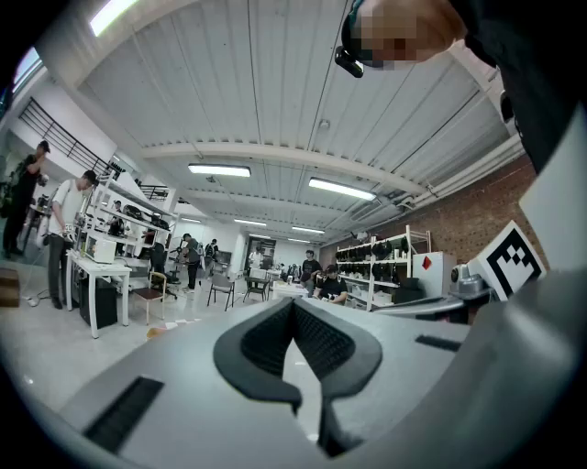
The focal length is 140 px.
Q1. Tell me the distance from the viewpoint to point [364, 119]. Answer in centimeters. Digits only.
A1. 130

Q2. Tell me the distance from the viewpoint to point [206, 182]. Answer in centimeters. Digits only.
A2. 317

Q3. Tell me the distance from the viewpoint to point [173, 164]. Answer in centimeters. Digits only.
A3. 235

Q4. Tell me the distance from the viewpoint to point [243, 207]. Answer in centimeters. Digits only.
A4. 443

